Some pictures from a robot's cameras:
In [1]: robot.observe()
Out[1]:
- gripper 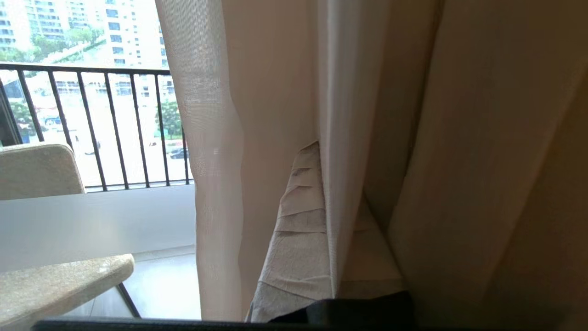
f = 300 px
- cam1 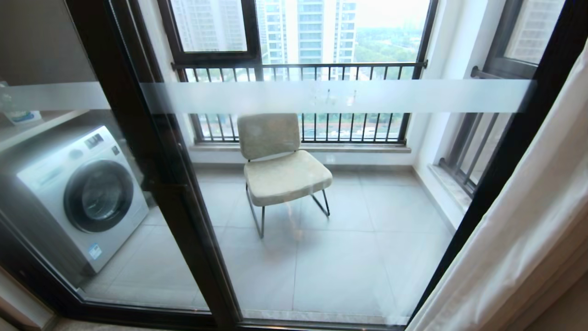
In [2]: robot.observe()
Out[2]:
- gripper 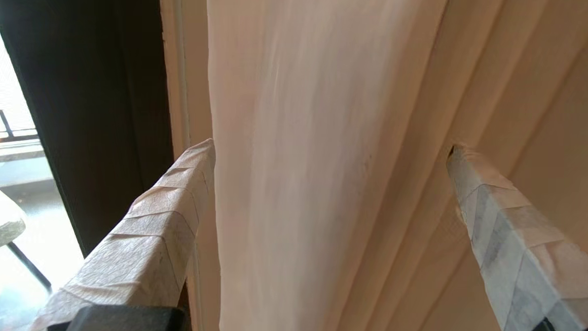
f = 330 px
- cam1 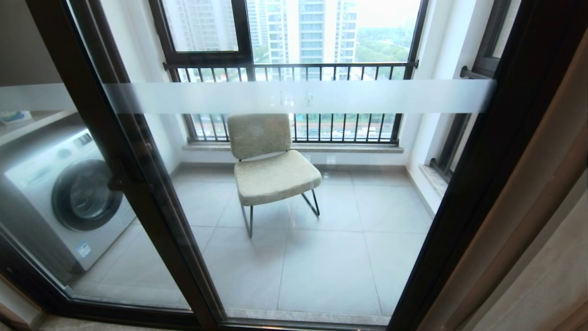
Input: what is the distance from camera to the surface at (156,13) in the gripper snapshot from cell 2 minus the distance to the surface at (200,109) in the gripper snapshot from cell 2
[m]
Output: around -0.06 metres
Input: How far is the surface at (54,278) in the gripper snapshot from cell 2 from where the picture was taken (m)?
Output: around 1.46 metres
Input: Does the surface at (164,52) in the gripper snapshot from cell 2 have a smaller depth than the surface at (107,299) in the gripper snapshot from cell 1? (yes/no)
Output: yes
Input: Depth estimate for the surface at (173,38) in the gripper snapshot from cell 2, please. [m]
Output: around 0.34 metres
